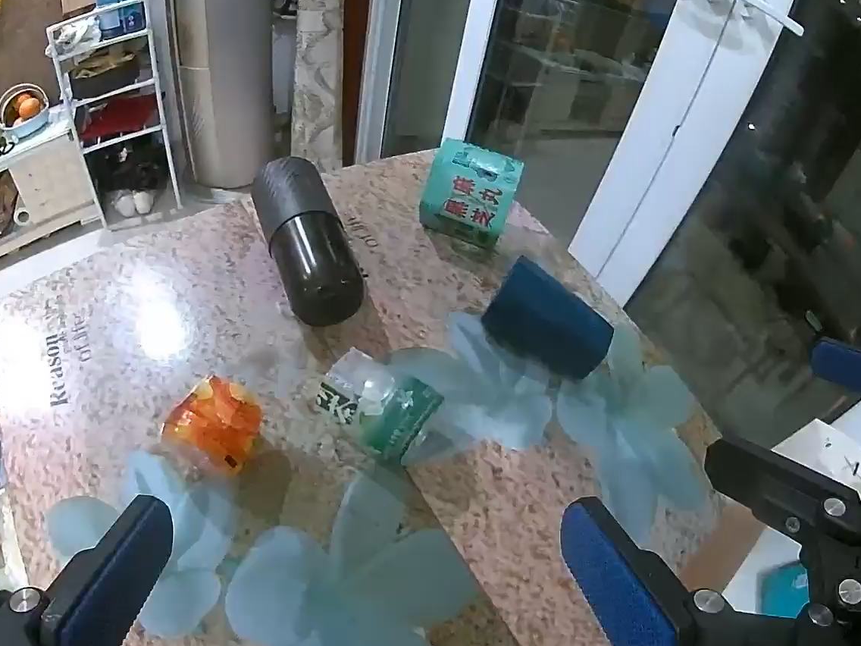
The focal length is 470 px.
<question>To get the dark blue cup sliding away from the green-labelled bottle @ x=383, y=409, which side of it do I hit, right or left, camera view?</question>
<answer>left</answer>
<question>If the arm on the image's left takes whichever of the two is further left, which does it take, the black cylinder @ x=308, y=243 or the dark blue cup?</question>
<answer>the black cylinder</answer>
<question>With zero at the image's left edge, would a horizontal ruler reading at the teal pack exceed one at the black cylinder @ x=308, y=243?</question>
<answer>yes</answer>
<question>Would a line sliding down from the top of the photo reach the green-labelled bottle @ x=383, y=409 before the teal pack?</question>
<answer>no</answer>
